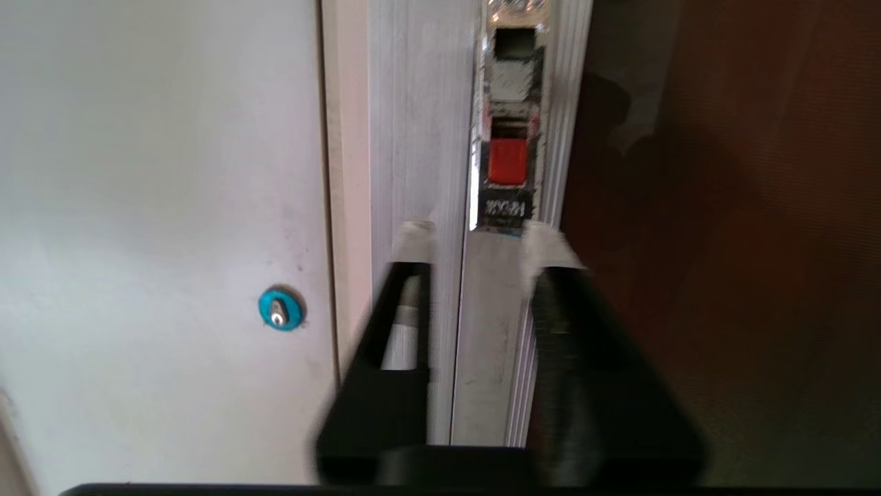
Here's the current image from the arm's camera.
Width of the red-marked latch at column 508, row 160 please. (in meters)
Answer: 0.012 m.
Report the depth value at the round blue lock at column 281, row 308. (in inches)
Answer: 18.1 in.
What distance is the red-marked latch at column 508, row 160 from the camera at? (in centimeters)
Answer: 13.1 cm.
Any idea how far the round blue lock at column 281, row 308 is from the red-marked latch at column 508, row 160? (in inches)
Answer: 15.3 in.
